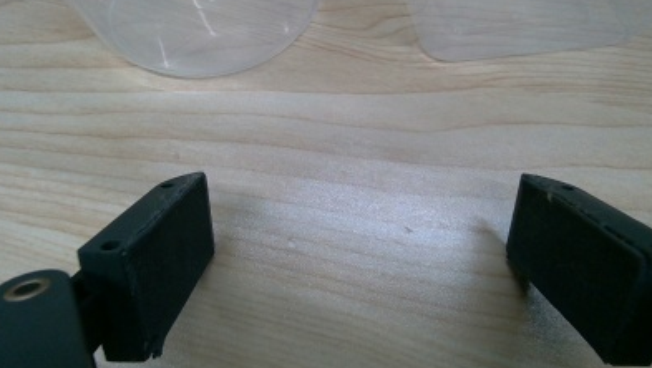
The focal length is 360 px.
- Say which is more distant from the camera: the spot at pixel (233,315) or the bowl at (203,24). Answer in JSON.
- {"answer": "bowl at (203,24)"}
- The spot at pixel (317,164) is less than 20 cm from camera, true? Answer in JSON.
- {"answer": true}
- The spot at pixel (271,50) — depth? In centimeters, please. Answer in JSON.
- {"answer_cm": 13.5}
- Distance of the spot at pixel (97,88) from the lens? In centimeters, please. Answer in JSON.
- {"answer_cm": 12.7}
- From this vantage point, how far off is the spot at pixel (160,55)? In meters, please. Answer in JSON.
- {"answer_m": 0.134}
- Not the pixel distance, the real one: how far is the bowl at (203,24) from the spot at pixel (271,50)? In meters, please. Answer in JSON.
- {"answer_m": 0.031}
